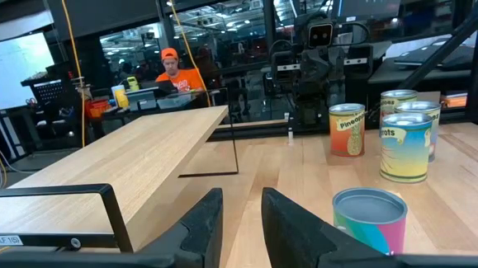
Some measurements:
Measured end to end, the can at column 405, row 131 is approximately eleven centimetres.
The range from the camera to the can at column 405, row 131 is forty centimetres.
